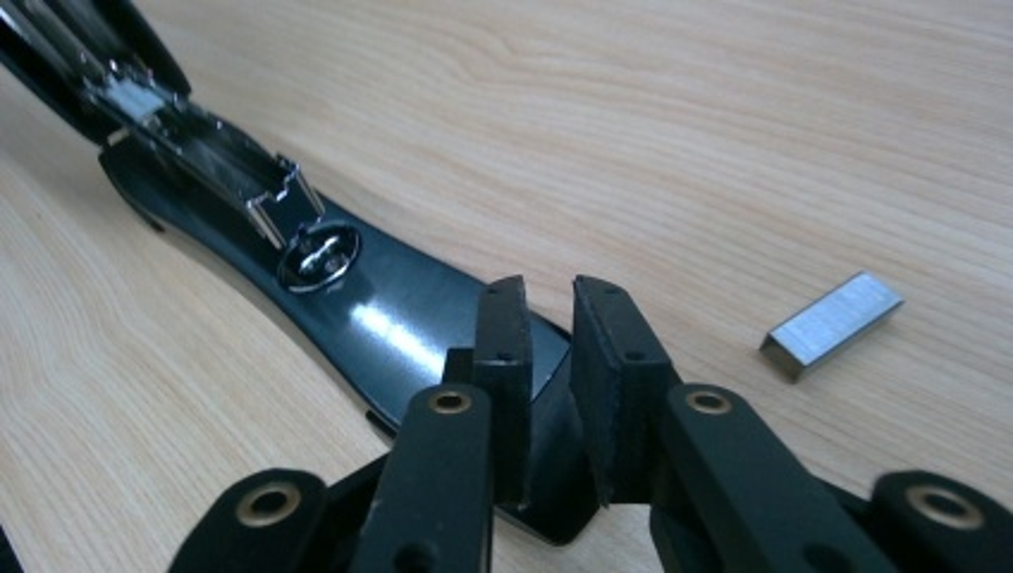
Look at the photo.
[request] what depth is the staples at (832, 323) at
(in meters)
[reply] 0.13 m, roughly.
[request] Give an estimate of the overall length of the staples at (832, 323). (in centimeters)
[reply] 4 cm.
